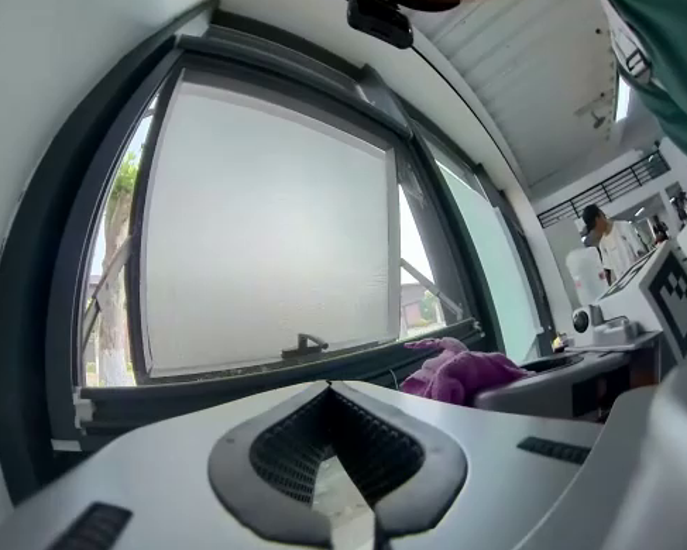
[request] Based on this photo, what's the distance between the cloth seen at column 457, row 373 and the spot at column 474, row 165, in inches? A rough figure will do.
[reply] 106 in
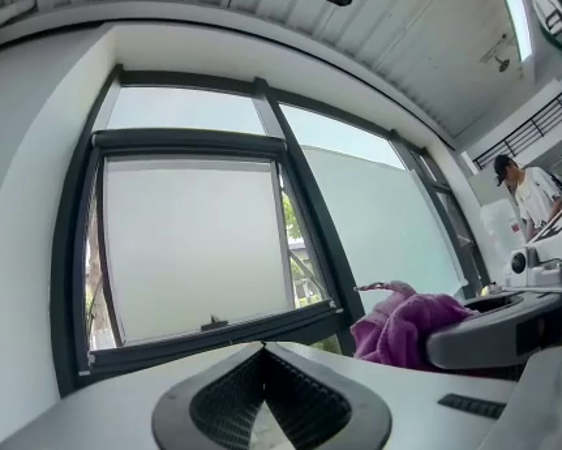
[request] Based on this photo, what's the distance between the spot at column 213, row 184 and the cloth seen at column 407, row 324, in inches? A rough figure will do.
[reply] 34 in
